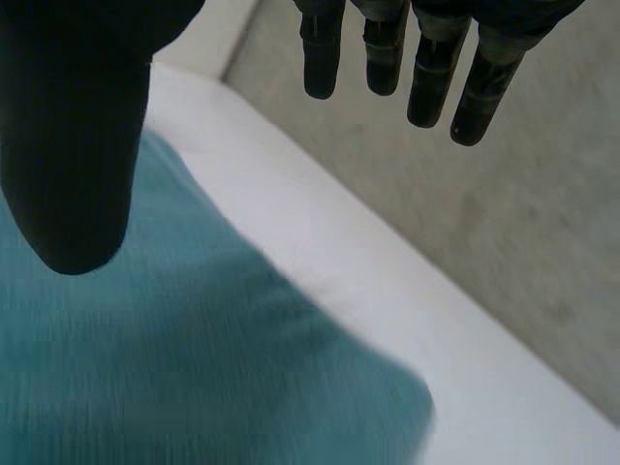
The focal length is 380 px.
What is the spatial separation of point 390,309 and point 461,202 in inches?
9.43

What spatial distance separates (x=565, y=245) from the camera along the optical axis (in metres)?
0.513

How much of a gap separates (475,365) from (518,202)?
24.6 cm

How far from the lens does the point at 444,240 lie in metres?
0.605

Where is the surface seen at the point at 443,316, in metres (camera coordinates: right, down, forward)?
(0.177, 0.113, 0.495)

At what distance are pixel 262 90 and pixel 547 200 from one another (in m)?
0.568

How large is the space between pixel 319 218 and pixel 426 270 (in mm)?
190

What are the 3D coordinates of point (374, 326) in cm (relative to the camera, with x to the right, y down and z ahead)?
(7.2, 10.3, 40.4)

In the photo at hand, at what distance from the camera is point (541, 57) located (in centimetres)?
51.7

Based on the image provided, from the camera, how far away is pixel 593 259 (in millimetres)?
496

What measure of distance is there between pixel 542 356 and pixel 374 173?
0.375 meters

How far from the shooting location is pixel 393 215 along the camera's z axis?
65.0 centimetres

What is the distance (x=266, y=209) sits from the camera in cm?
48.1

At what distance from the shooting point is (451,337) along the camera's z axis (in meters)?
0.463

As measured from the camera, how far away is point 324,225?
52.9cm

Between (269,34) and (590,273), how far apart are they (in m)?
0.703

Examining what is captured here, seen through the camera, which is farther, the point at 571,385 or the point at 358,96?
the point at 358,96

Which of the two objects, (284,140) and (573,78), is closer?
(573,78)

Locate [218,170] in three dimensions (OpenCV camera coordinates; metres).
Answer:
(-0.114, -0.075, 0.493)

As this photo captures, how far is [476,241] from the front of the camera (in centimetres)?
57.8

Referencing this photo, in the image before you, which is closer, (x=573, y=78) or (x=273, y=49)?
(x=573, y=78)
